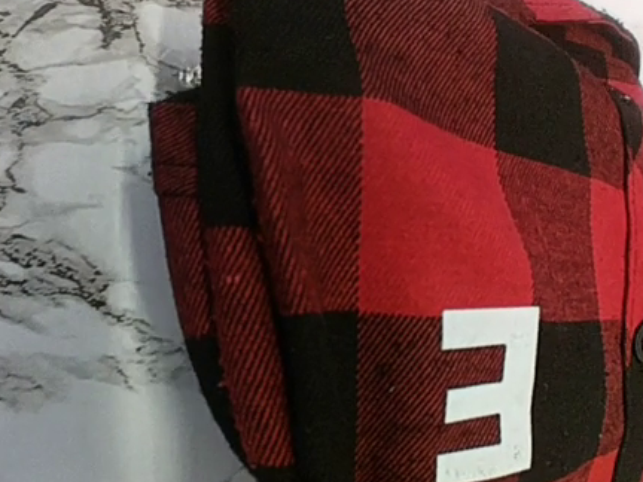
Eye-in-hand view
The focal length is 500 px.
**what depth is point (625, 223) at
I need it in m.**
The camera is 0.128 meters from point (625, 223).

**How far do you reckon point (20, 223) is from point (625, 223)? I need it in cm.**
~16.8 centimeters

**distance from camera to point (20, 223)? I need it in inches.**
Close to 4.5 inches.

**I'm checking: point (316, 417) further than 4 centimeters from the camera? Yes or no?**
yes

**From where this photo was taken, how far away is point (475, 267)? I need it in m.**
I'd estimate 0.094 meters.

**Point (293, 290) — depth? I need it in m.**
I'd say 0.080 meters.

